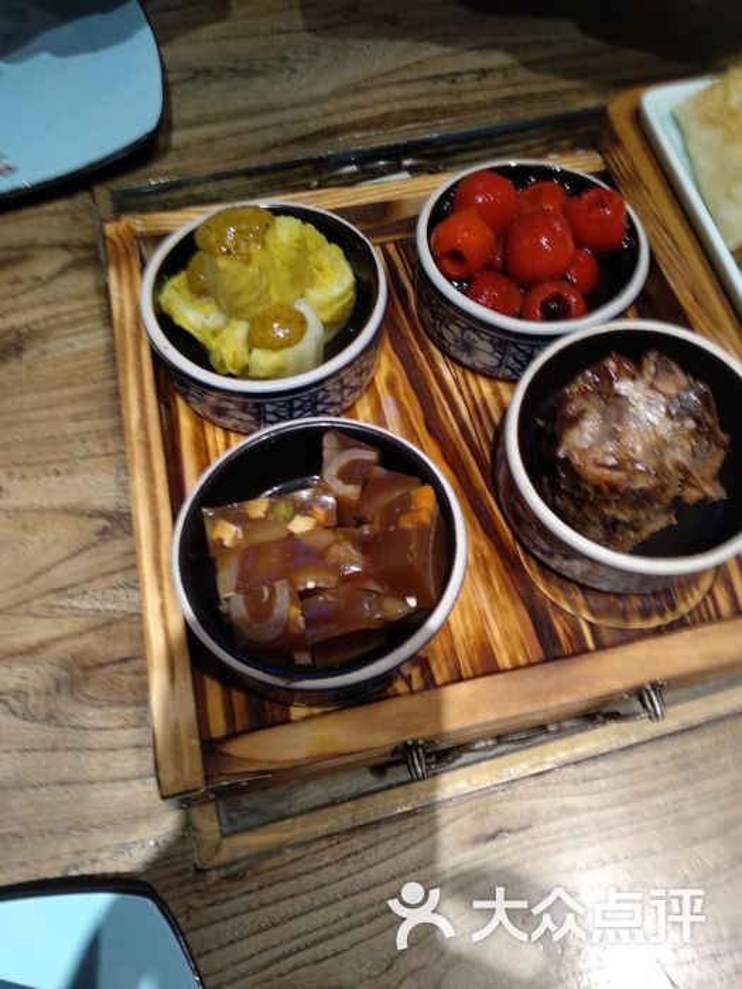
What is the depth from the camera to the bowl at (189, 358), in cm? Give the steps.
Edges: (139, 307), (387, 307)
Physical span across the line of sight ~ 11.3 cm
Span in pixels = 387 - 139 = 248 px
Focal length ~ 740 px
Depth = focal length * physical span / span in pixels = 740 * 11.3 / 248 = 33.7 cm
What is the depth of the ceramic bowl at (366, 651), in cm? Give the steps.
Edges: (170, 555), (467, 555)
Physical span across the line of sight ~ 11.5 cm
Span in pixels = 467 - 170 = 297 px
Depth = focal length * physical span / span in pixels = 740 * 11.5 / 297 = 28.7 cm
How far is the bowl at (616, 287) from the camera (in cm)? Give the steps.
Edges: (415, 268), (649, 268)
Physical span across the line of sight ~ 11.3 cm
Span in pixels = 649 - 415 = 234 px
Depth = focal length * physical span / span in pixels = 740 * 11.3 / 234 = 35.7 cm
